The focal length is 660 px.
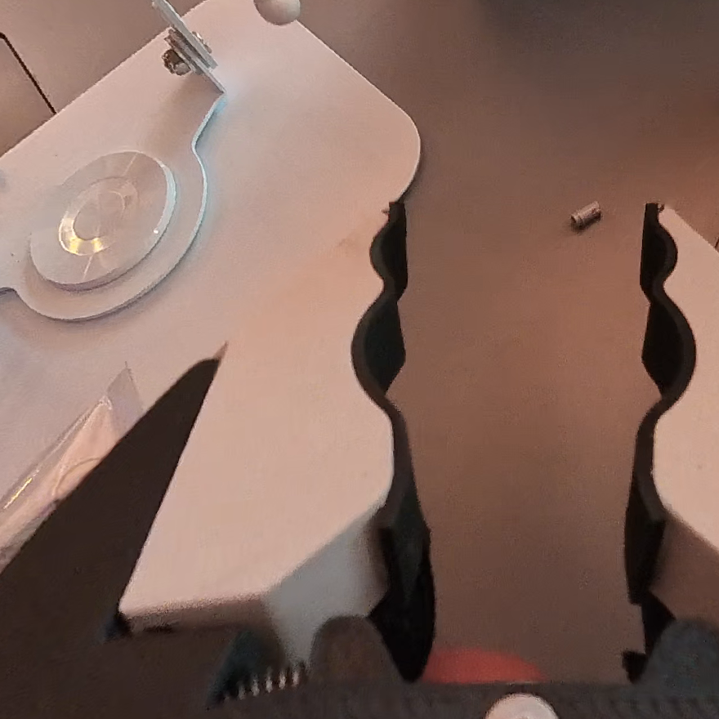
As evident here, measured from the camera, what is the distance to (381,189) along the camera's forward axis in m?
0.24

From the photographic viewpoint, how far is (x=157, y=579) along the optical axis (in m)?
0.07

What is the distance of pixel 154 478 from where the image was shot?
8.5 cm

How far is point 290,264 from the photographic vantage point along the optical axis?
251mm

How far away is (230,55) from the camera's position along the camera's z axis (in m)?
0.30

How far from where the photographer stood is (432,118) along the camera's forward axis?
0.25 m
